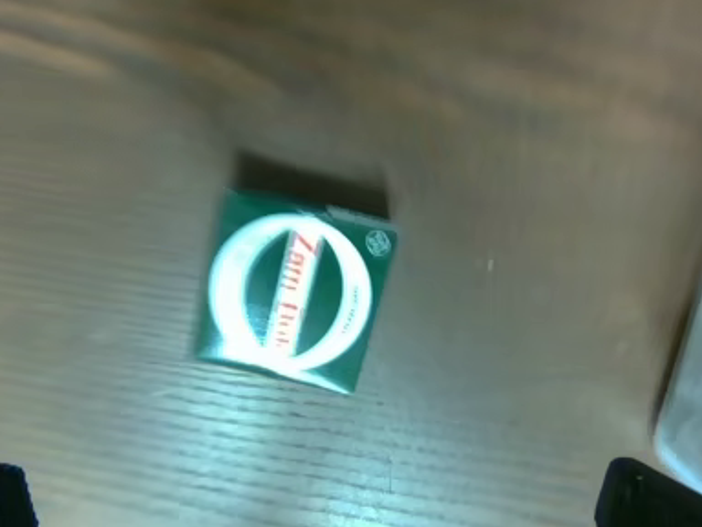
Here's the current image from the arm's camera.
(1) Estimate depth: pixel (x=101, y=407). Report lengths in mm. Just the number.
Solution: 235
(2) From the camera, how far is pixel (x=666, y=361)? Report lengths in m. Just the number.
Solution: 0.25
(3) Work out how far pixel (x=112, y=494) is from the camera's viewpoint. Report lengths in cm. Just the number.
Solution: 24
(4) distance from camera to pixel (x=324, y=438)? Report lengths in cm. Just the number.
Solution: 25
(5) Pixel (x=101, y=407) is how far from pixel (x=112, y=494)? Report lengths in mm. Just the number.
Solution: 41
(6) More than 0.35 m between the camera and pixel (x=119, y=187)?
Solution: no
